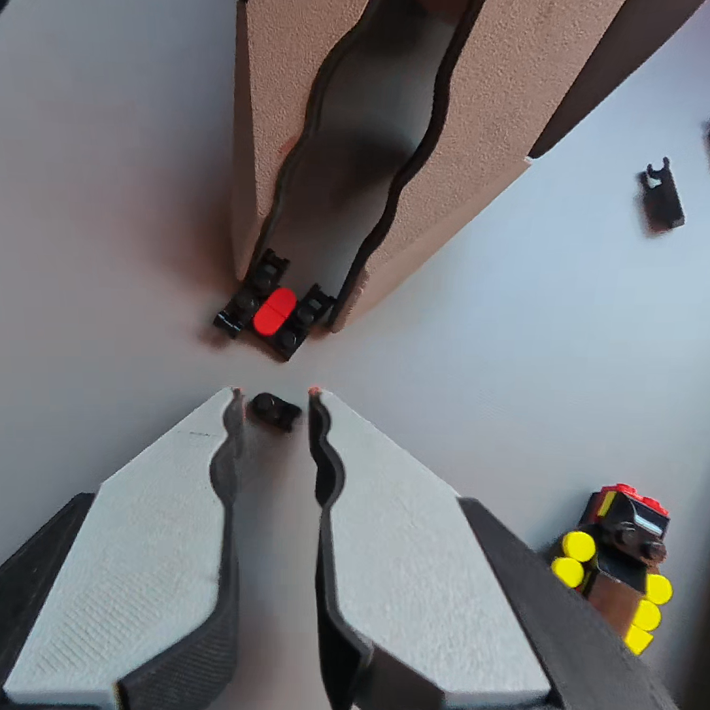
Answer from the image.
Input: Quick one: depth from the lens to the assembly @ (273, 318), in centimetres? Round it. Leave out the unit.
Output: 16
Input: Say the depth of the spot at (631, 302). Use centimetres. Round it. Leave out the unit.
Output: 19
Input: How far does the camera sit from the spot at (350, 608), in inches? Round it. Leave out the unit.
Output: 3
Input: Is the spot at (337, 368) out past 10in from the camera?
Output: No
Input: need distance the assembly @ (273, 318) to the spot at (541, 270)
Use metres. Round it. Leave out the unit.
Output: 0.09
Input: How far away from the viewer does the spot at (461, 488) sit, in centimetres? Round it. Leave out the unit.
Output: 16
